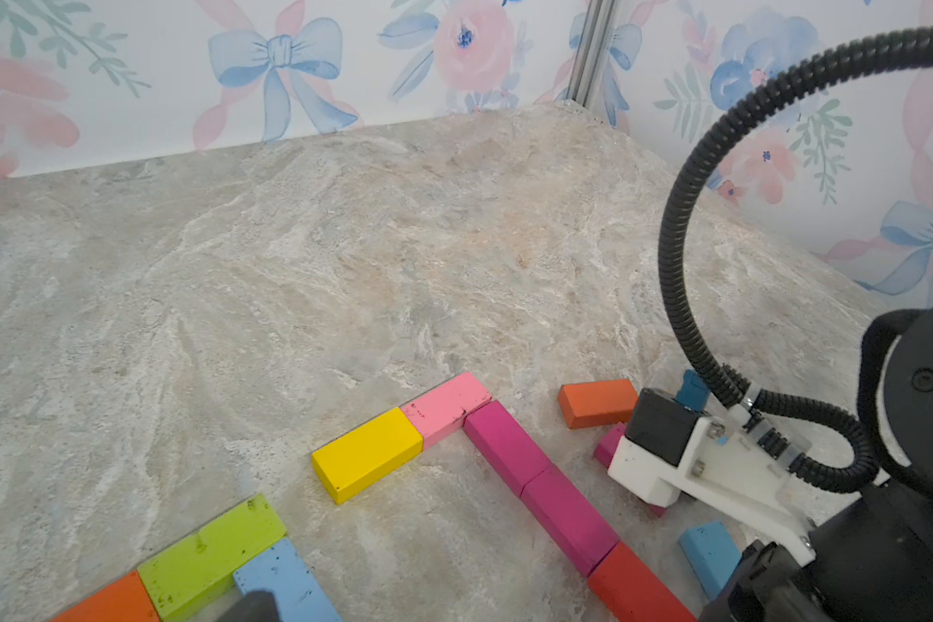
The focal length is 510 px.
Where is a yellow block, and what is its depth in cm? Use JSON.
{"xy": [380, 446], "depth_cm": 30.8}
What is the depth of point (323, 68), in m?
0.562
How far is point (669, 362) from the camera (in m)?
0.440
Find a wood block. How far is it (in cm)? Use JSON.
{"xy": [188, 576], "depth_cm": 24.0}
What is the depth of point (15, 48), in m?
0.398
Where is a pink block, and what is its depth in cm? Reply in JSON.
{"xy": [436, 412], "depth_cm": 33.6}
